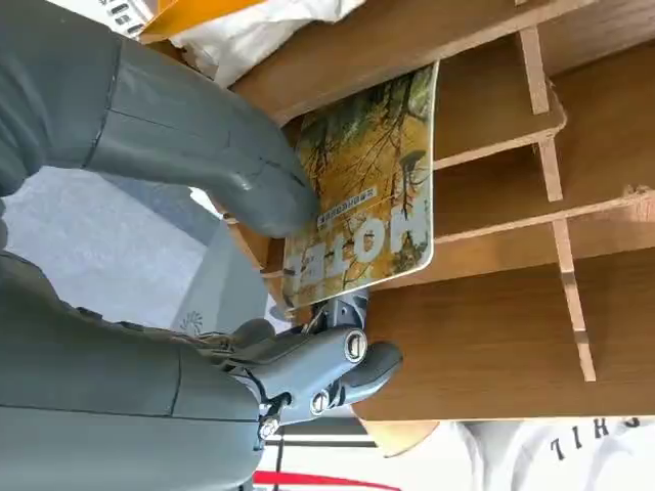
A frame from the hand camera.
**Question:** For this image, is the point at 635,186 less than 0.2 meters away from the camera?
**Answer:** Yes

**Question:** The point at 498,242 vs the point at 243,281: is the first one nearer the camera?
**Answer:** Yes

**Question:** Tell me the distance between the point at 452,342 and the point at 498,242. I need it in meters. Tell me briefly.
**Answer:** Approximately 0.049 meters.

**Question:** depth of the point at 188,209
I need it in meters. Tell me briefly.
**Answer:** Looks like 1.709 meters.

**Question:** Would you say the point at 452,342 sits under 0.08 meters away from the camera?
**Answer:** No

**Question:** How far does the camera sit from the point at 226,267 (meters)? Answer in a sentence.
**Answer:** Its depth is about 1.321 meters.

